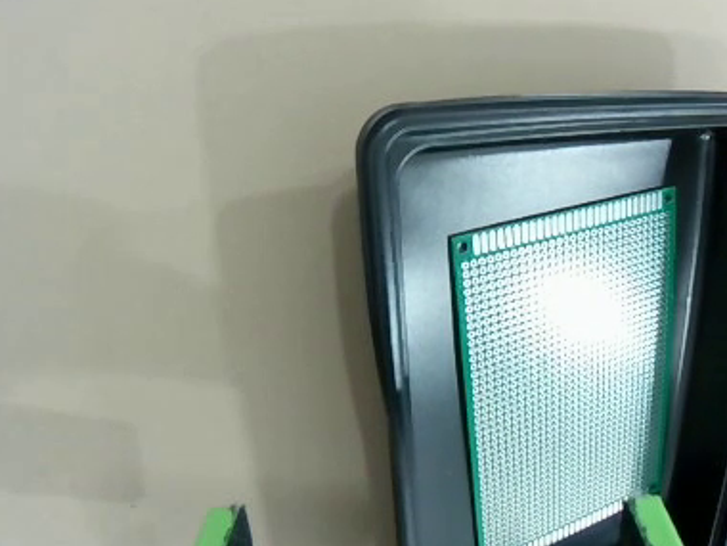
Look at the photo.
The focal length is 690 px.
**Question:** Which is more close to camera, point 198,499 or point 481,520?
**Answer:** point 198,499

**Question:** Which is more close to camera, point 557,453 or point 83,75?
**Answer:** point 83,75

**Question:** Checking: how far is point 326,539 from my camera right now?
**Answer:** 19.0 cm

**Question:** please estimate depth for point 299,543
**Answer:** 18.7 cm

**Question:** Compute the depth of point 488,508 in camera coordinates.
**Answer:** 20.9 cm

